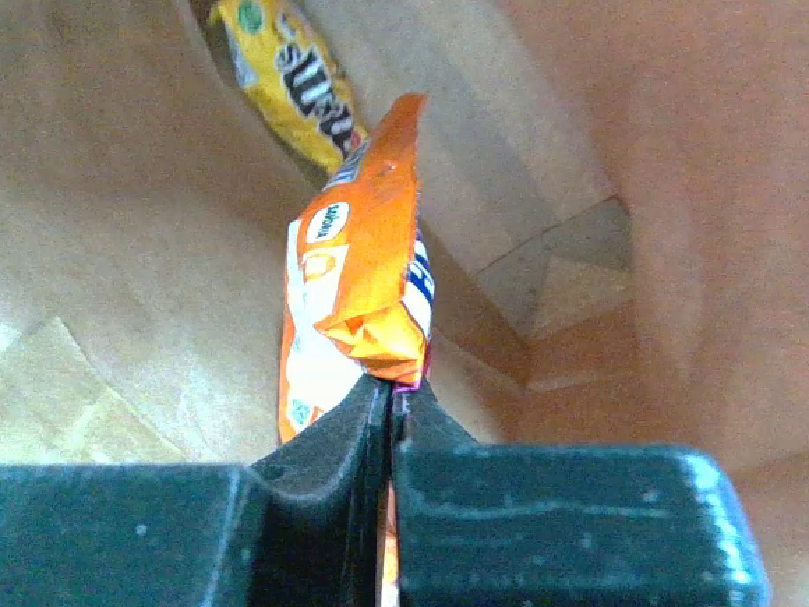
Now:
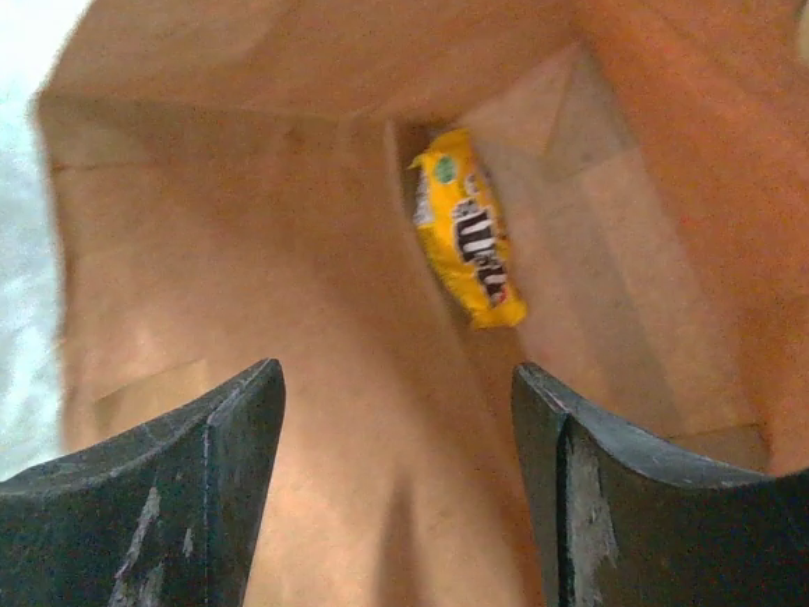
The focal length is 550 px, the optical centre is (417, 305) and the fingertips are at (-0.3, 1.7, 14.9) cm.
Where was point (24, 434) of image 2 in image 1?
out of view
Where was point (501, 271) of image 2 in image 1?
[346, 115]
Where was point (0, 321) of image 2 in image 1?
out of view
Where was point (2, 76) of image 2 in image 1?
out of view
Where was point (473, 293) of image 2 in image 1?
[323, 148]
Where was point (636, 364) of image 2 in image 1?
[502, 172]
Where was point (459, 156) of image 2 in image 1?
out of view
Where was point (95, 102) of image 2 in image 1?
out of view
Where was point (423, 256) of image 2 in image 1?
[260, 122]
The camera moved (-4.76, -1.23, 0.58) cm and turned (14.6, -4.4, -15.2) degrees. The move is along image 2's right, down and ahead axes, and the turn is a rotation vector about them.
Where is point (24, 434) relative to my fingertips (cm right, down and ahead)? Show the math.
In image 1: out of view, so can't triangulate
Depth ≈ 18.6 cm
Right of the camera ≈ -13.5 cm
Down from the camera ≈ 4.4 cm
Offset = (right, down, depth) − fingertips = (-13.5, 4.4, 18.6) − (-0.3, 1.7, 14.9) = (-13.2, 2.7, 3.7) cm
Between the fingers? no
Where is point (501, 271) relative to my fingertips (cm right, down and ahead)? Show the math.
In image 1: (346, 115)
Lens distortion: small
Without the rotation = (346, 115) rotated by (-14.6, 4.4, 15.2) degrees = (422, 255)
Shift in x = 422 − 501 = -79 px
Pixels from centre = 422 − 417 = 5 px
Depth = (focal length × move right − pixels from centre × move ahead) ÷ shift = (550 × (-4.76) − 5 × 0.58) ÷ (-79) = (-2618 − 2.9) ÷ (-79) = -2620.9 ÷ (-79) = 33.2 cm
Right of the camera = (x − centre x) × depth ÷ focal length = (501 − 417) × 33.2 ÷ 550 = 5.1 cm
Down from the camera = (y − centre y) × depth ÷ focal length = (271 − 305) × 33.2 ÷ 550 = -2.1 cm
Offset = (right, down, depth) − fingertips = (5.1, -2.1, 33.2) − (-0.3, 1.7, 14.9) = (5.4, -3.8, 18.3) cm
Between the fingers? no
